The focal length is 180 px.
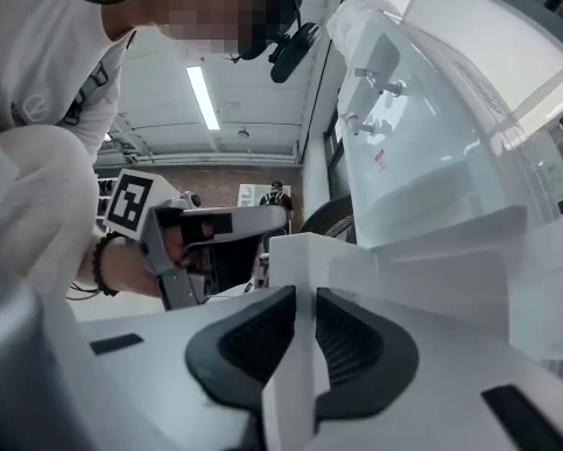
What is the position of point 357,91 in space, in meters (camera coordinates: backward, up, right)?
(-0.309, 0.305, 0.164)

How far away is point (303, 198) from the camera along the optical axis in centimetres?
361.6

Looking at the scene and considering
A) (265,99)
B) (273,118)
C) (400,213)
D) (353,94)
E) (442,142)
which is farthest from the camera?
(273,118)

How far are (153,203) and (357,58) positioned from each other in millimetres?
473

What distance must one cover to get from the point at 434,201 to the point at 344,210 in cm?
42.7

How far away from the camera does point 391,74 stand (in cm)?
21.7

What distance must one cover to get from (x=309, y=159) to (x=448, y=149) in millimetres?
3094

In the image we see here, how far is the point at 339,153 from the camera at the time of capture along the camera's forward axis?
2233 millimetres

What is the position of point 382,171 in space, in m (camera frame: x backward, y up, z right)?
(-0.291, 0.101, 0.192)

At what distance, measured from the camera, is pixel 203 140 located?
3.482 m

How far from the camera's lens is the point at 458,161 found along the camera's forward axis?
0.369 ft

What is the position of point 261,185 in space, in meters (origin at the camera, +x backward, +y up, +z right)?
(-3.496, 0.789, -0.408)

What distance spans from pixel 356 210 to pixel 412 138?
0.189m

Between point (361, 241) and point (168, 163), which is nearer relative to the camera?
point (361, 241)

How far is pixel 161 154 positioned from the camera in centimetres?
385.6

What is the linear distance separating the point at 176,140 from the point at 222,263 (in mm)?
4376

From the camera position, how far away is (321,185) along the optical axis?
2.591 m

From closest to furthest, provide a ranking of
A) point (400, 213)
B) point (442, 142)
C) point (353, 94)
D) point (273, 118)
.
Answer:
point (442, 142) → point (400, 213) → point (353, 94) → point (273, 118)

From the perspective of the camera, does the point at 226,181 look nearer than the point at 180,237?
No

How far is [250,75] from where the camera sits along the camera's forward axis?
201.6cm

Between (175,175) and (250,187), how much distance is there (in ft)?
6.271

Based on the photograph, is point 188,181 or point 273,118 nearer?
point 273,118

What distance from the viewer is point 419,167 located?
0.195 metres
